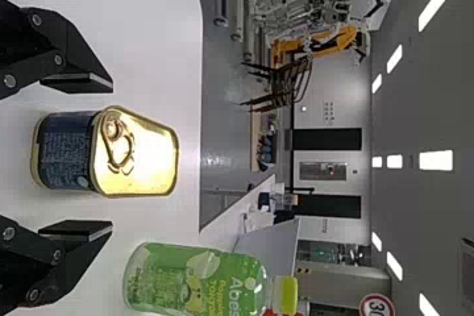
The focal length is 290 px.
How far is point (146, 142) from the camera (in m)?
0.204
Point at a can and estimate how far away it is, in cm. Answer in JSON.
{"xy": [107, 152], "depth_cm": 16.8}
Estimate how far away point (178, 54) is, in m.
0.356
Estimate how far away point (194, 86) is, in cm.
40.2
